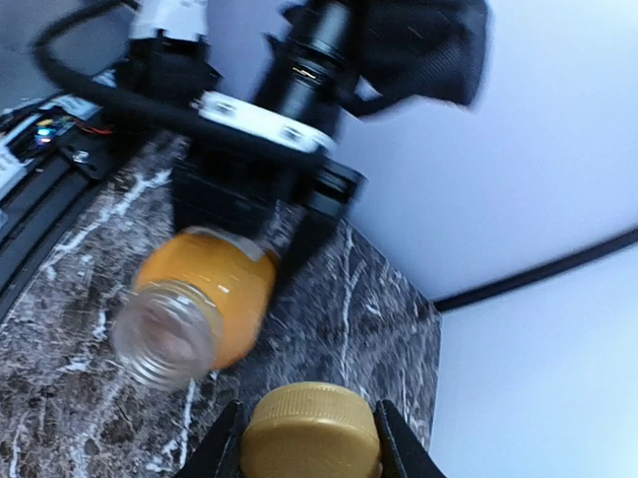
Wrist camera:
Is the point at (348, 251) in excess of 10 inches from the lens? Yes
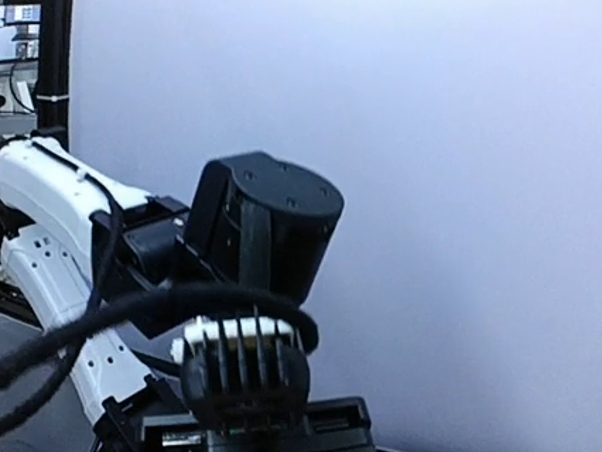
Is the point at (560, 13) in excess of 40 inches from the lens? No
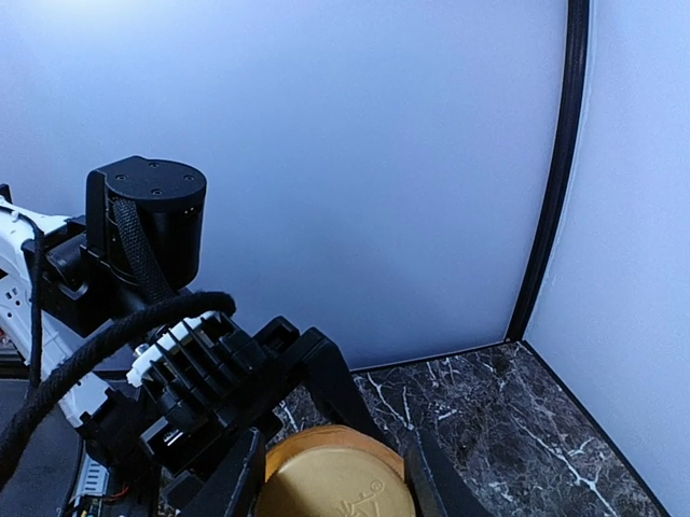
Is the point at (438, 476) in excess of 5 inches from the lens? No
